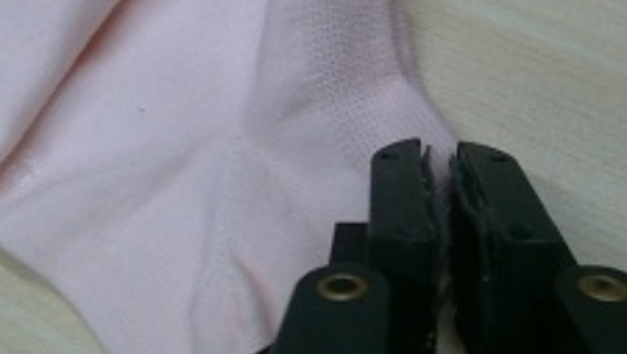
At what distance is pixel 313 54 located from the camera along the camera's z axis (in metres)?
0.099

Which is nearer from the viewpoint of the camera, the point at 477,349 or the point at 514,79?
the point at 477,349

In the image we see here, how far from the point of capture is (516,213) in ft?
0.242

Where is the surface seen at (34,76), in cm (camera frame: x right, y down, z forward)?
(-5.7, -2.1, 13.1)

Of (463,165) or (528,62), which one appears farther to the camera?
(528,62)

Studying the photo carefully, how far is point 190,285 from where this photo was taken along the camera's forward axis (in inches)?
3.90

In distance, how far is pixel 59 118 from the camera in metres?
0.129

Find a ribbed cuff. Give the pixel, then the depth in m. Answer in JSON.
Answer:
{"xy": [335, 32], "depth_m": 0.099}

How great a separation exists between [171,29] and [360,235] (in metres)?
0.076

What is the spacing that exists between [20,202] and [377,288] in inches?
3.61

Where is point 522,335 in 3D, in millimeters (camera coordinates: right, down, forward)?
(25, 19, 72)

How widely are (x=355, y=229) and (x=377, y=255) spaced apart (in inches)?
0.45

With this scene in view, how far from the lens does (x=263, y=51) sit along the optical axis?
0.340 ft

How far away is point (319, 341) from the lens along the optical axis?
6.1 cm

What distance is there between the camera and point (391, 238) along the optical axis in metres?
0.073

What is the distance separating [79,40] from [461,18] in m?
0.082

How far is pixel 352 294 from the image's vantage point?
67 mm

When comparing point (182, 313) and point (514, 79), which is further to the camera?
point (514, 79)
